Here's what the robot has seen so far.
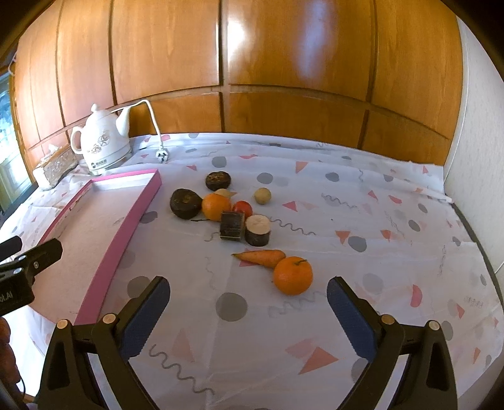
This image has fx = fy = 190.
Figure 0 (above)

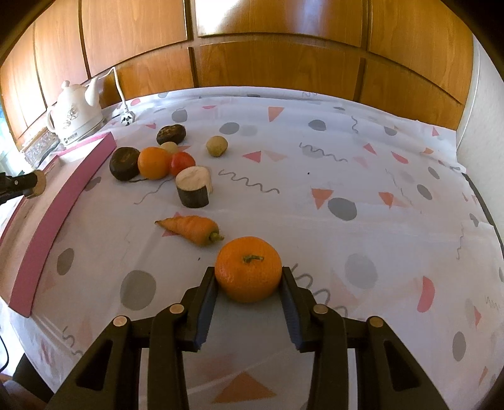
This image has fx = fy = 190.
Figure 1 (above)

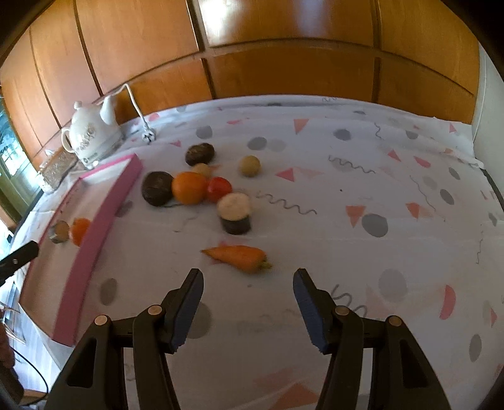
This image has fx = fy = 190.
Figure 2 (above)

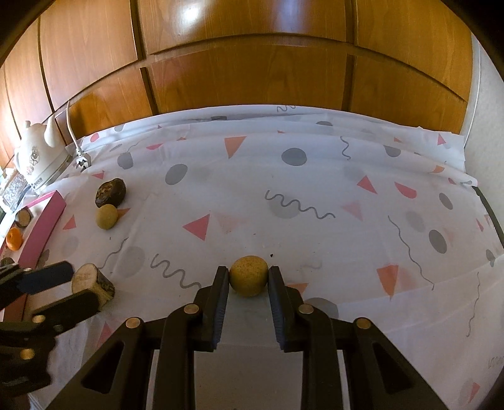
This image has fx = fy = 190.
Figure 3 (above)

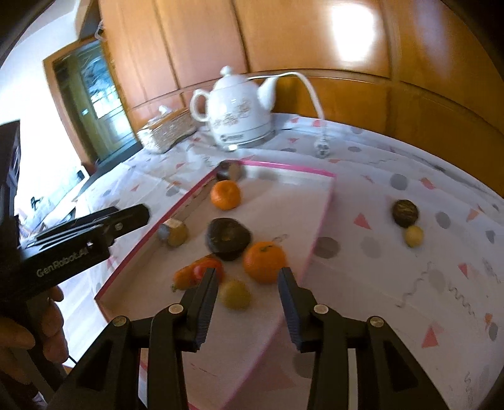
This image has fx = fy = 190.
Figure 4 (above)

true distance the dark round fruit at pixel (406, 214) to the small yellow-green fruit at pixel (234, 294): 8.9 inches.
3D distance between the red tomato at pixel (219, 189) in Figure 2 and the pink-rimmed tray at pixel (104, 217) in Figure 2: 6.1 inches.
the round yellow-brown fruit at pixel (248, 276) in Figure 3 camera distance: 4.4 inches.
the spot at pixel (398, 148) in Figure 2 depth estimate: 9.1 inches.
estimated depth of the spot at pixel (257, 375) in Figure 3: 3.4 inches.
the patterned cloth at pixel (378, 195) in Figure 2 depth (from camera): 7.3 inches.
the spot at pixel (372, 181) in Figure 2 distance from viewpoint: 7.9 inches.
